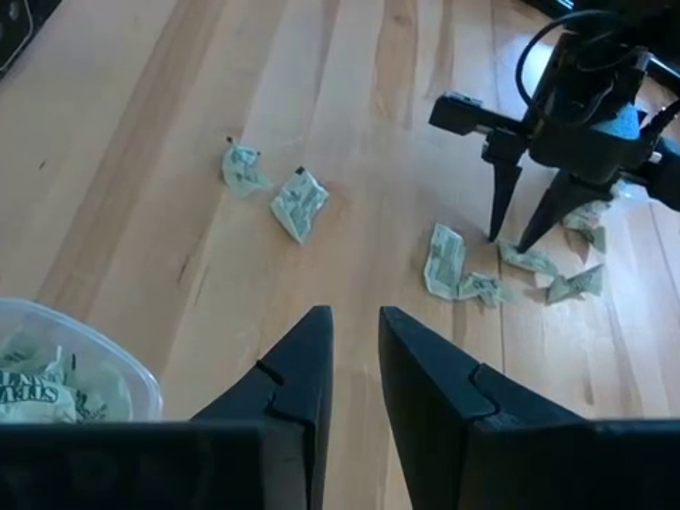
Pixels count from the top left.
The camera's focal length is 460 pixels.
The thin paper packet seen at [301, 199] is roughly 2.8 cm across.
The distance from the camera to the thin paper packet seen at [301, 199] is 31.4 cm.
